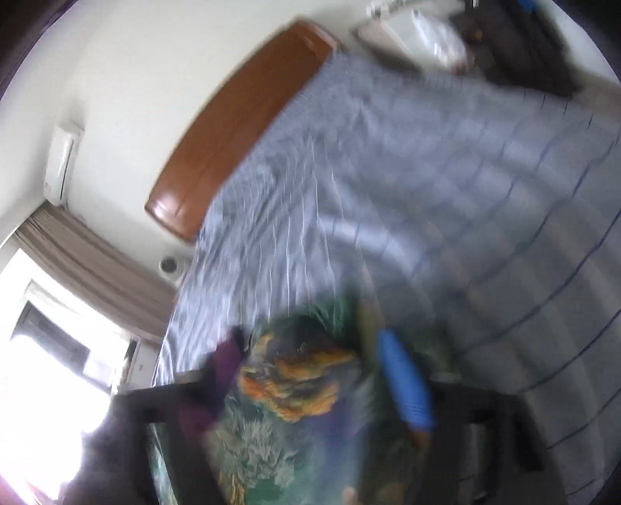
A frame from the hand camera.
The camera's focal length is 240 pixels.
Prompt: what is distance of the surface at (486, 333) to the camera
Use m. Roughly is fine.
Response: about 0.16 m

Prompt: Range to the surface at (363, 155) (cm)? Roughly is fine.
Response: about 54 cm

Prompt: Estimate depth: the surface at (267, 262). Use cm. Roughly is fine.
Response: about 59 cm

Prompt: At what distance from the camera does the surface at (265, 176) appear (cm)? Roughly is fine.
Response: about 119 cm

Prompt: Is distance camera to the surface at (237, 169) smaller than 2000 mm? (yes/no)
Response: yes

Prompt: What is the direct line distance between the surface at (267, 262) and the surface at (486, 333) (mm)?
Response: about 505 mm

